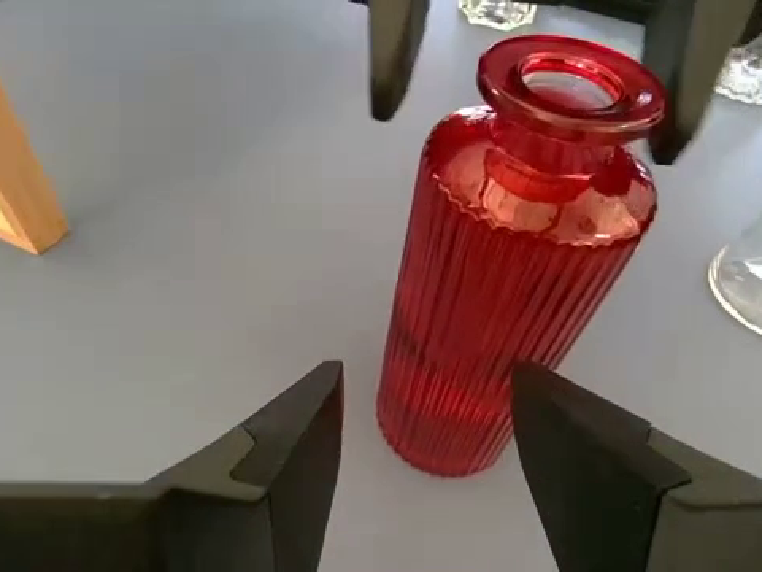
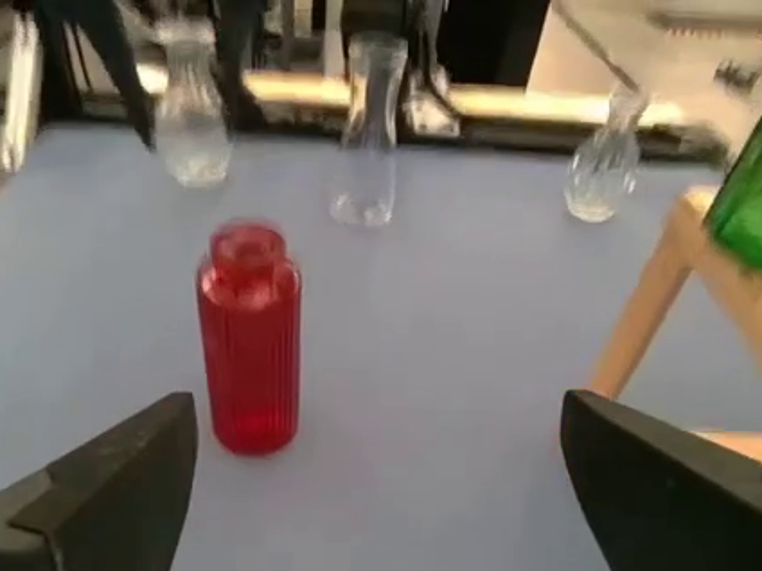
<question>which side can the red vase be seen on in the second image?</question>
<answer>left</answer>
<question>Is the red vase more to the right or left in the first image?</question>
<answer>right</answer>
